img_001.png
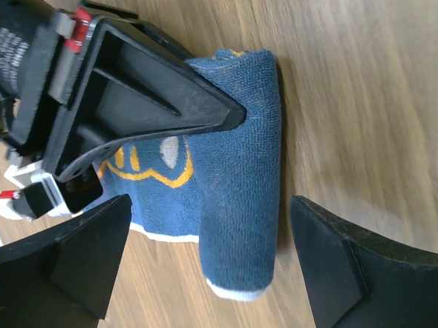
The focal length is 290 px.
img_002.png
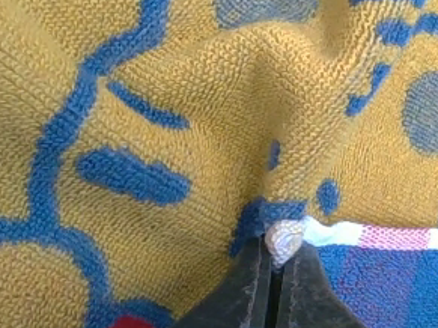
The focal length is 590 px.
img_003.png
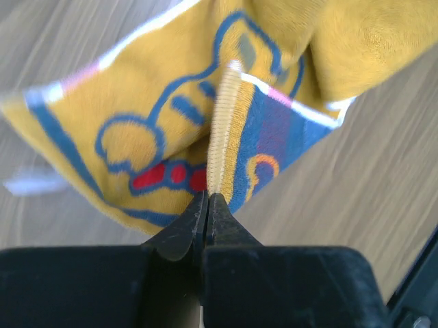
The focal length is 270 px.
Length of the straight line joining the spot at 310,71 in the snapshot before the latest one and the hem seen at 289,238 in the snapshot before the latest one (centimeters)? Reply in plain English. Taking depth into account, the spot at 310,71 in the snapshot before the latest one and the hem seen at 289,238 in the snapshot before the latest one are 3.9 cm apart.
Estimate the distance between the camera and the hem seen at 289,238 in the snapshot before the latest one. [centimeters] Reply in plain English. The z-distance from the camera to the hem seen at 289,238 in the snapshot before the latest one is 13.6 cm.
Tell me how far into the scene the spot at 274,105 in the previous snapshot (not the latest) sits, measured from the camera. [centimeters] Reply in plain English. Looking through the camera, the spot at 274,105 in the previous snapshot (not the latest) is about 14.1 cm away.
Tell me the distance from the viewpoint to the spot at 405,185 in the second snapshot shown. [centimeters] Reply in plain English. Seen from the camera, the spot at 405,185 in the second snapshot shown lies at a depth of 17.2 cm.
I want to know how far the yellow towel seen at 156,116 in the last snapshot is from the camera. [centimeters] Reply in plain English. Looking through the camera, the yellow towel seen at 156,116 in the last snapshot is about 18.4 cm away.
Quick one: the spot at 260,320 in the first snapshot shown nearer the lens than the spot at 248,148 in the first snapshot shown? no
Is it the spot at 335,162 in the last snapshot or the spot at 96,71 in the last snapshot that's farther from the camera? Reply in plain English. Of the spot at 335,162 in the last snapshot and the spot at 96,71 in the last snapshot, the one with the larger depth is the spot at 335,162 in the last snapshot.
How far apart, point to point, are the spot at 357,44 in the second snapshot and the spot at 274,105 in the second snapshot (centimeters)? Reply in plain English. A string stretched from the spot at 357,44 in the second snapshot to the spot at 274,105 in the second snapshot would measure 2.5 cm.
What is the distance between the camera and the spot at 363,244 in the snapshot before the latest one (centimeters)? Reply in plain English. The spot at 363,244 in the snapshot before the latest one appears at a camera distance of 16.5 cm.
